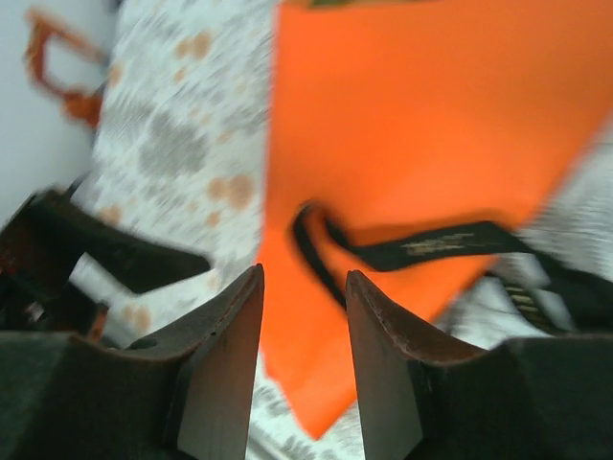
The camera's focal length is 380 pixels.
Need to know the nearer one: the surface at (x=170, y=101) or the surface at (x=472, y=205).
surface at (x=472, y=205)
Need to know the nearer one: the surface at (x=536, y=144) or the surface at (x=312, y=340).
surface at (x=536, y=144)
Need to know the nearer one: the surface at (x=286, y=275) or the surface at (x=99, y=259).
surface at (x=99, y=259)
How far does the surface at (x=586, y=25) lie from the point of view of this shot (mm)?
237
